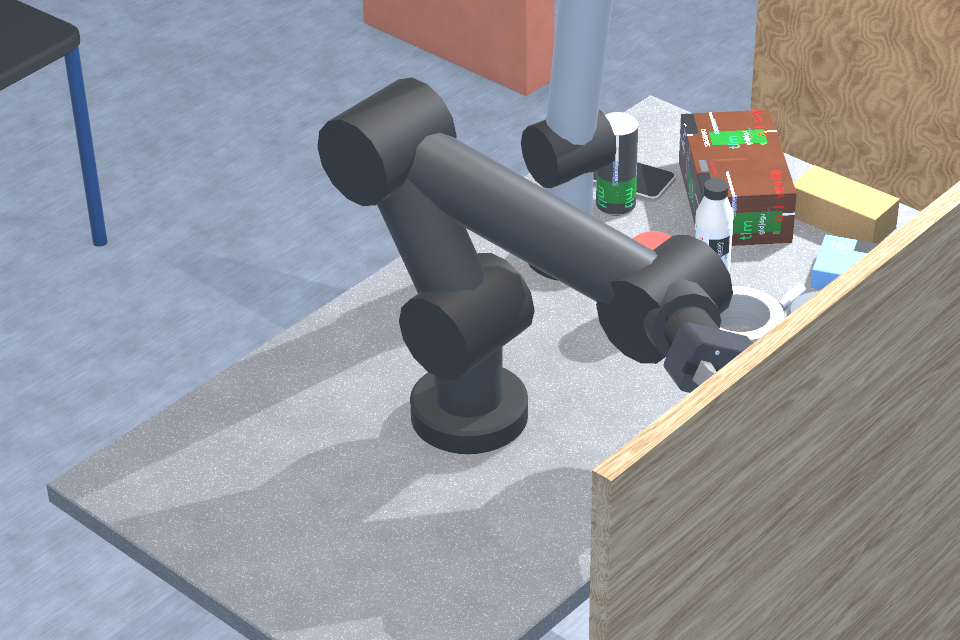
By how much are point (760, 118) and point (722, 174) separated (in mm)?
149

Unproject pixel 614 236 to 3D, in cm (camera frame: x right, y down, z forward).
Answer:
(14.9, -9.2, 240.0)

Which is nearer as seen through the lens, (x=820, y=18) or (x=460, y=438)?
(x=460, y=438)

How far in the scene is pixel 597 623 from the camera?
1.84 m

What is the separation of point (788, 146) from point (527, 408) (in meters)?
1.01

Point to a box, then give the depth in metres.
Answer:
(744,169), 2.824 metres

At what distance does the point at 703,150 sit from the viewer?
286.1cm

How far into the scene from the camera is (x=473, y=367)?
8.011 feet

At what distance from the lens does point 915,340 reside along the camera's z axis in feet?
6.83

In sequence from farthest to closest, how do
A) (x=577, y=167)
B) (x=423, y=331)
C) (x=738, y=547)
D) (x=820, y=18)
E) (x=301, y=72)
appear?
(x=301, y=72) > (x=820, y=18) > (x=577, y=167) > (x=423, y=331) > (x=738, y=547)

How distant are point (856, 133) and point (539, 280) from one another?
28.74 inches

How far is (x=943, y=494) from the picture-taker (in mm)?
2308

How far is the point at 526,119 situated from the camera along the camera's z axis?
448.0 cm

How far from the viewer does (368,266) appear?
13.380ft

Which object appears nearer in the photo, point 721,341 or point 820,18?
point 721,341

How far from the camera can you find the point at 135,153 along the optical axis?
4.40 metres

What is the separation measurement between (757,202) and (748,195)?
1.7 cm

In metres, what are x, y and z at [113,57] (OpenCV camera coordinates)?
(-0.795, -0.570, 4.708)
